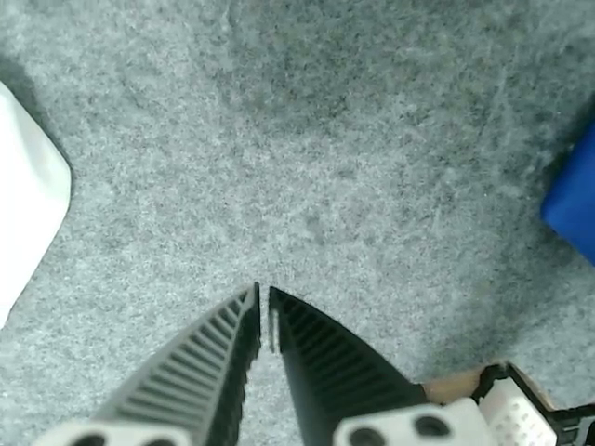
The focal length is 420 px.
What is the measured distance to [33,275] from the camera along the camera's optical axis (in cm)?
19.5

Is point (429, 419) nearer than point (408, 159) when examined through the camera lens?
Yes

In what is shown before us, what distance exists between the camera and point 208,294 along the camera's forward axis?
0.206m

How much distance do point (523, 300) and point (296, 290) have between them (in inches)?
4.76

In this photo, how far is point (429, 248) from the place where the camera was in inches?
7.94

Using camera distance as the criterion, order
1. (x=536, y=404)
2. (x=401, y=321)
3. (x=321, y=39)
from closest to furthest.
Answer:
1. (x=321, y=39)
2. (x=401, y=321)
3. (x=536, y=404)

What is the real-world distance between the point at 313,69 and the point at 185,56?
0.049 m

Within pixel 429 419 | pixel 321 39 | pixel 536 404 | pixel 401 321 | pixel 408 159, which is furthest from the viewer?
pixel 536 404

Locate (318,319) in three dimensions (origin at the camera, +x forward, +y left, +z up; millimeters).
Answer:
(113, -6, -25)

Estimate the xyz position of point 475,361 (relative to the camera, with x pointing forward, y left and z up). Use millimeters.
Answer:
(234, -99, -76)

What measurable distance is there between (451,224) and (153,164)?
13.6cm

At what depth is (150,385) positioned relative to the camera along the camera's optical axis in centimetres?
8.9

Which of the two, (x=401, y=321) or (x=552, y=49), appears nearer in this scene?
(x=552, y=49)

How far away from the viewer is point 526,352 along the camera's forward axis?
23.9 cm

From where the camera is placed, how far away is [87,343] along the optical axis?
21.5 centimetres

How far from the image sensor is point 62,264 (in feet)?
0.635

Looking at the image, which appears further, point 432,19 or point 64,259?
point 64,259

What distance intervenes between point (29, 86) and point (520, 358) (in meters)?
0.274

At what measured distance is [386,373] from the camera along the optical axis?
91mm

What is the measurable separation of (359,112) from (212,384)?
0.123 meters

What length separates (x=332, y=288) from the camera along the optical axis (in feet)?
0.680

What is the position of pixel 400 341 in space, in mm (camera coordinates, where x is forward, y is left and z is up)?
(223, -55, -62)
